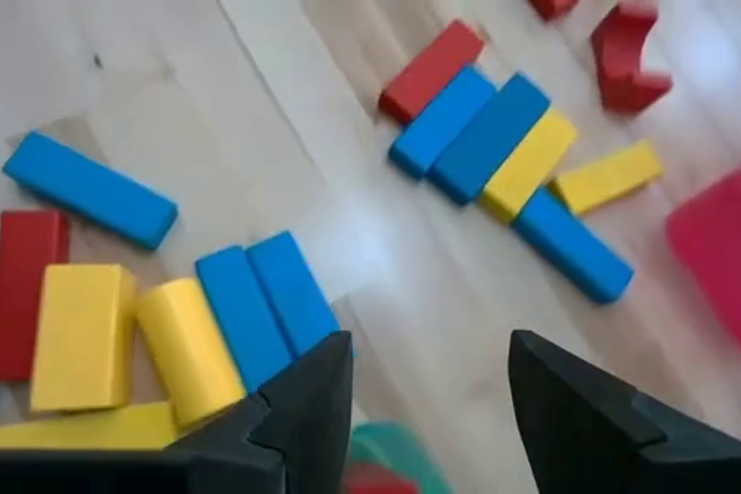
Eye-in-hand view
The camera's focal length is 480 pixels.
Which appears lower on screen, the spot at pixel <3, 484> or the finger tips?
The spot at pixel <3, 484> is lower in the picture.
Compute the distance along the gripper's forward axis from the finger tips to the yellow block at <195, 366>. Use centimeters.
Looks like 8.2 cm.
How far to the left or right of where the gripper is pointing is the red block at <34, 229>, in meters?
Looks like 0.169 m left.
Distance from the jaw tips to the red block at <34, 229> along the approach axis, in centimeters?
About 11.3 cm.
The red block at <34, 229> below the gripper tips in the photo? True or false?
False.
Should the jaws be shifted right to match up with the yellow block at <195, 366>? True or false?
False.
